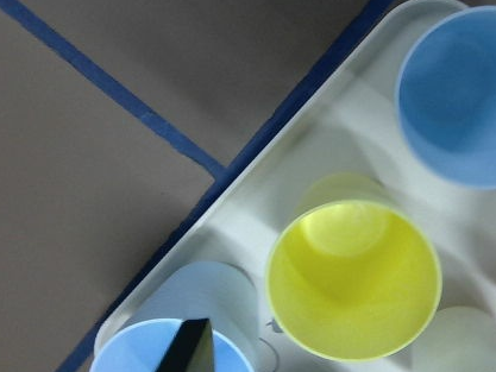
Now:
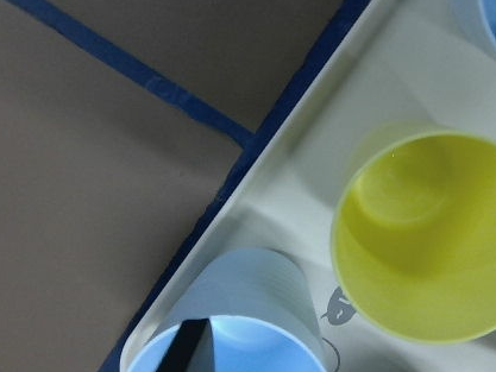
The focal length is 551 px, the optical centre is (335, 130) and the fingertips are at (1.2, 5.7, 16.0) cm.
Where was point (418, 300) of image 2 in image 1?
[336, 323]
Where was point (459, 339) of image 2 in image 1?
[361, 359]
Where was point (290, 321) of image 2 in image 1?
[231, 329]
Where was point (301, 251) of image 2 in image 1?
[255, 269]
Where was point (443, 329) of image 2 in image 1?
[346, 350]
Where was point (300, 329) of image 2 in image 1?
[237, 336]
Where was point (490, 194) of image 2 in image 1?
[407, 247]
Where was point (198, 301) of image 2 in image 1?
[162, 301]
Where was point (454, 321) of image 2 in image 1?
[361, 344]
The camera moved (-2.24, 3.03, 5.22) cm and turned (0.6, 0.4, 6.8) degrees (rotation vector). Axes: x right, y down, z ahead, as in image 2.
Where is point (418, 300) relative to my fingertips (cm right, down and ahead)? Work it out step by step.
Same point in image 1: (336, 323)
Lens distortion: small
With the camera's turn undone = (336, 323) rotated by (-0.6, -0.4, -6.8) degrees = (355, 328)
Disparity in x = 355 - 418 = -63 px
Pixels from centre = 355 - 335 = 20 px
Depth = (focal length * move right - pixels from centre * move ahead) / disparity = (551 * (-2.24) - 20 * 5.22) / (-63) = (-1234.24 - 104.4) / (-63) = -1338.64 / (-63) = 21.2 cm
Right of the camera = (x - centre x) * depth / focal length = (418 - 335) * 21.2 / 551 = 3.2 cm
Down from the camera = (y - centre y) * depth / focal length = (300 - 130) * 21.2 / 551 = 6.5 cm
From the fingertips = (right, down, depth) - fingertips = (3.2, 6.5, 21.2) - (1.2, 5.7, 16.0) = (2.0, 0.8, 5.2) cm
Is that point where the fingertips would close? no
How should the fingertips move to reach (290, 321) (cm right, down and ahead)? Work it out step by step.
Same point in image 1: (231, 329)
Lens distortion: small
With the camera's turn undone = (231, 329) rotated by (-0.6, -0.4, -6.8) degrees = (251, 347)
Disparity in x = 251 - 290 = -39 px
Pixels from centre = 251 - 335 = -84 px
Depth = (focal length * move right - pixels from centre * move ahead) / disparity = (551 * (-2.24) - (-84) * 5.22) / (-39) = (-1234.24 - (-438.48)) / (-39) = -795.76 / (-39) = 20.4 cm
Right of the camera = (x - centre x) * depth / focal length = (290 - 335) * 20.4 / 551 = -1.7 cm
Down from the camera = (y - centre y) * depth / focal length = (321 - 130) * 20.4 / 551 = 7.1 cm
From the fingertips = (right, down, depth) - fingertips = (-1.7, 7.1, 20.4) - (1.2, 5.7, 16.0) = (-2.9, 1.4, 4.4) cm
Is that point where the fingertips would close? no
